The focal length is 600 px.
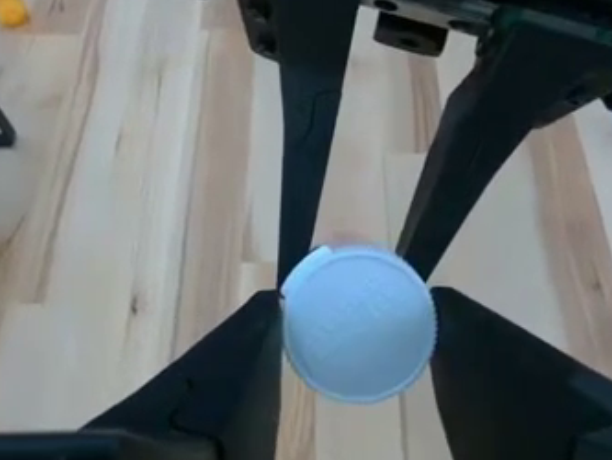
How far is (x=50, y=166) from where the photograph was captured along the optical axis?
1.253ft

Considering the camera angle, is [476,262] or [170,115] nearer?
[476,262]

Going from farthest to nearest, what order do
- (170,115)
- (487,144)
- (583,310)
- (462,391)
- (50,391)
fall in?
(170,115) → (583,310) → (50,391) → (487,144) → (462,391)

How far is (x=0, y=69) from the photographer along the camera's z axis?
0.42 meters

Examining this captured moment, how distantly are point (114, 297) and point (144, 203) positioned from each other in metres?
0.06

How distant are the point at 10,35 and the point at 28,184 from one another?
0.459 feet

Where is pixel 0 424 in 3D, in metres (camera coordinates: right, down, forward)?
(-0.157, 0.100, 0.305)

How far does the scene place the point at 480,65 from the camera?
0.15 metres

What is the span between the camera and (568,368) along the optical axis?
74 mm

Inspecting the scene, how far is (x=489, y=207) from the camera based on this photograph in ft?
1.22

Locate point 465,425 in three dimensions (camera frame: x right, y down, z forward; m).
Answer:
(0.023, 0.029, 0.088)

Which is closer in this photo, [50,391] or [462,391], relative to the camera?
[462,391]

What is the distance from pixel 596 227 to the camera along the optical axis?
1.204ft

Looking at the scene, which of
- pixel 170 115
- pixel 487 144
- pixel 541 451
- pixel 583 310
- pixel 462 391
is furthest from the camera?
pixel 170 115

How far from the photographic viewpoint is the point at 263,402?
0.08m

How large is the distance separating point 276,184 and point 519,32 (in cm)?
25.6

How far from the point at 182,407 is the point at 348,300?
0.04m

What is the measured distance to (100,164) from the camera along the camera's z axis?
38.2cm

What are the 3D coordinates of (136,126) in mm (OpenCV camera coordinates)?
(-114, -70, 399)

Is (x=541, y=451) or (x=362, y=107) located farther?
(x=362, y=107)

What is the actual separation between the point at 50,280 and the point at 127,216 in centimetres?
5.8

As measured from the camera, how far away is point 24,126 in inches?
15.64

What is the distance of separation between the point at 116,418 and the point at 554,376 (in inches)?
1.97
